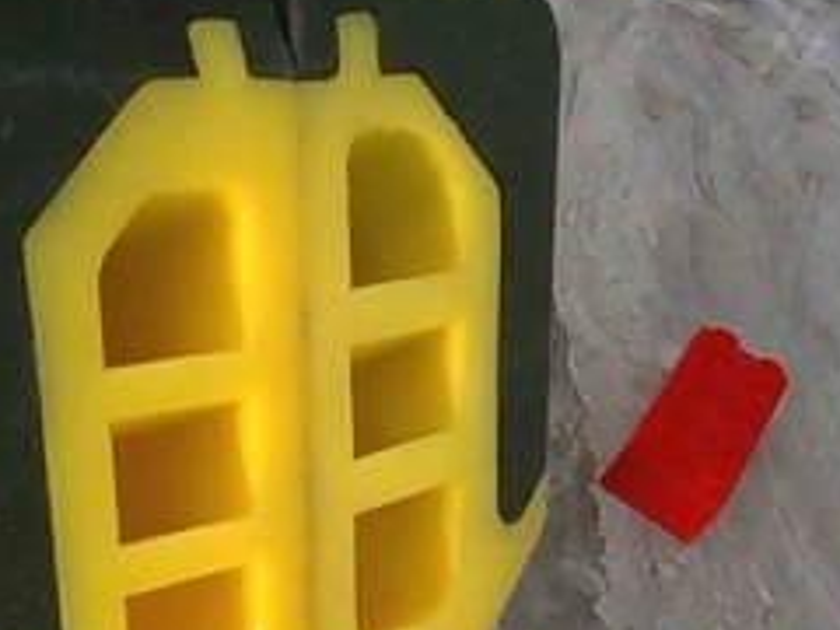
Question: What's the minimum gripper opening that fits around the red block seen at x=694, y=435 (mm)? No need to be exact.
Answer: 31

